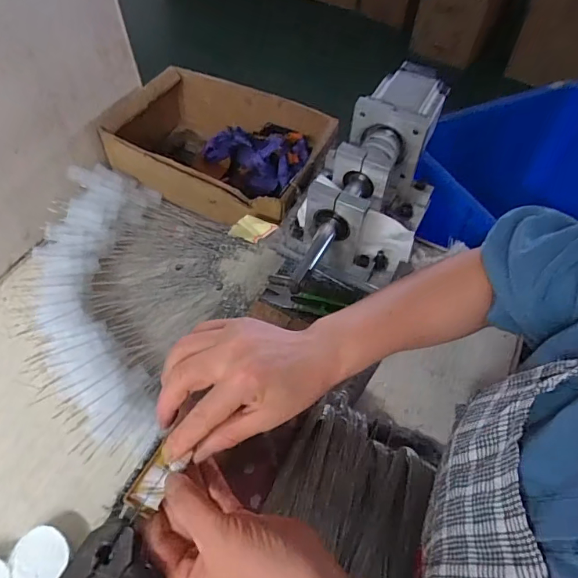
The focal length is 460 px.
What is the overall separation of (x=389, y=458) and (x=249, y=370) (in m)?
0.222

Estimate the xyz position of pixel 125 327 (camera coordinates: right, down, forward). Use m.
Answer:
(-0.182, 0.043, 0.515)

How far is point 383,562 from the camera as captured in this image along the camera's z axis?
1.316 ft

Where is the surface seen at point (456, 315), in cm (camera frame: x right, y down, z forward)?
(14.1, 2.2, 39.0)

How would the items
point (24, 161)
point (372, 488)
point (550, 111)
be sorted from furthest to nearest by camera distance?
1. point (550, 111)
2. point (24, 161)
3. point (372, 488)

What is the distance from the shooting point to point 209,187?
0.590m

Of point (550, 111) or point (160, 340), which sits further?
point (550, 111)

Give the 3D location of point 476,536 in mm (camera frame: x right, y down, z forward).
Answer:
(108, 143, 267)

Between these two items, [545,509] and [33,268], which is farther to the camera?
[33,268]

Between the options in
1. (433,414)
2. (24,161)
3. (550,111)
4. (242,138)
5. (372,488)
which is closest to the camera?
(372,488)

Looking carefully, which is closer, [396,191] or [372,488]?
[372,488]

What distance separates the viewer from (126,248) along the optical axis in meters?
0.584

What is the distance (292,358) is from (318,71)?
0.627 metres

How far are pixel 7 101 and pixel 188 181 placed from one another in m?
0.211

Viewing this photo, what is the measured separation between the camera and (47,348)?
0.469 m

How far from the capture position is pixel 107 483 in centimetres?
44.8

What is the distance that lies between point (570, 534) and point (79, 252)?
0.532 m

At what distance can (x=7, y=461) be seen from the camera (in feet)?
1.512

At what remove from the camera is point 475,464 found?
293 mm

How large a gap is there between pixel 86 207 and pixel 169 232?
104 mm

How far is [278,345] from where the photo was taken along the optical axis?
1.074 ft

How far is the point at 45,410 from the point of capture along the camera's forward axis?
48.0 cm

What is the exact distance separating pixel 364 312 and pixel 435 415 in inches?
8.25
